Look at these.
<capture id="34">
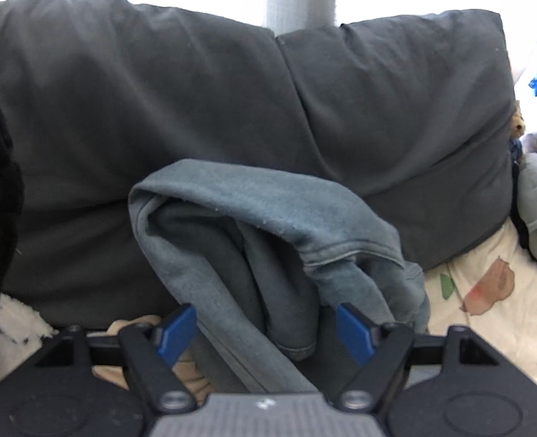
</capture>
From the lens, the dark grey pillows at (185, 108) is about 25.7 cm away.
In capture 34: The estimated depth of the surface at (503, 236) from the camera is 50.0 cm.
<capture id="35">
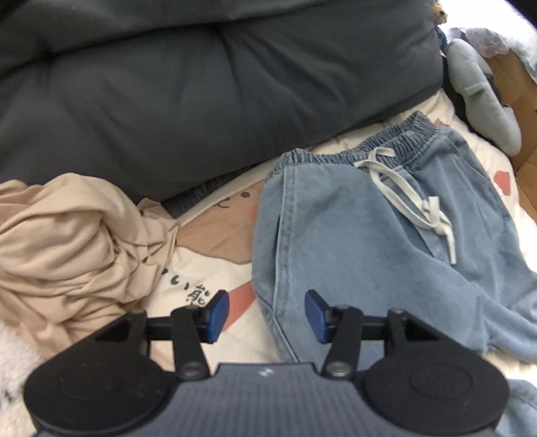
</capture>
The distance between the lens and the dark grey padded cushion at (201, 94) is 22.7 cm.
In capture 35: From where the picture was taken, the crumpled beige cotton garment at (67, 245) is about 16.2 cm away.
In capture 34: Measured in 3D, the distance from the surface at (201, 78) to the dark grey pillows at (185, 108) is 3.1 cm.
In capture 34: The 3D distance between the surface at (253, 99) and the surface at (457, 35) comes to 36.6 cm.
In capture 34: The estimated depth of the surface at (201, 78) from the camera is 25.4 cm.
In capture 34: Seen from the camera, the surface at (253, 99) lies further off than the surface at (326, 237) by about 6.3 cm.
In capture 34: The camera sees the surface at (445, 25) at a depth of 35.3 cm.
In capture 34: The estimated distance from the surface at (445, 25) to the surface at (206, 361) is 56.0 cm.
